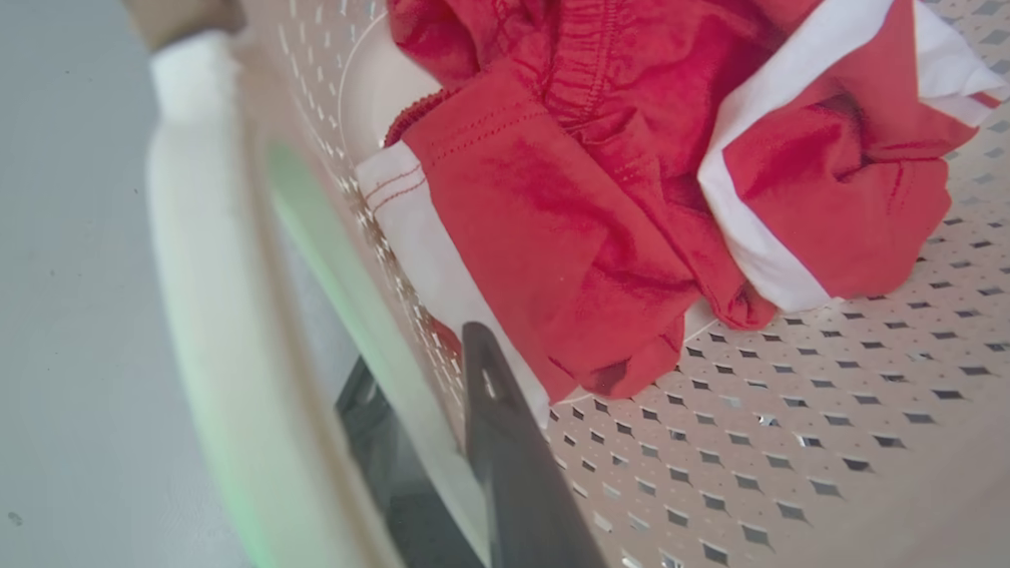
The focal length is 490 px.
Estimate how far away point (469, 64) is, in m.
0.213
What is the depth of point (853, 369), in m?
0.184
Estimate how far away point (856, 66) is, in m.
0.171
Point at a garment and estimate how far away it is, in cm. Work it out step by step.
Position in the image: (682, 135)
Opposite edges: (361, 184), (945, 184)
Span in pixels = 945 - 361 = 584 px
True span: about 24.9 cm
Distance from the camera = focal length * true span / span in pixels = 490 * 24.9 / 584 = 20.9 cm
